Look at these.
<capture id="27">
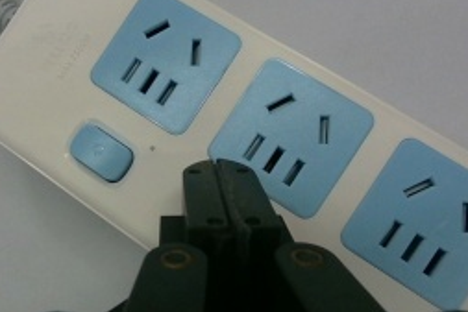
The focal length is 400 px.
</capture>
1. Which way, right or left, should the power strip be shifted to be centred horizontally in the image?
right
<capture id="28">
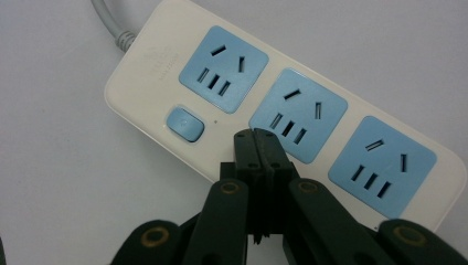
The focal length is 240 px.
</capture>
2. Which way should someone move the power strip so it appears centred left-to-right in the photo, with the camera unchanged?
right
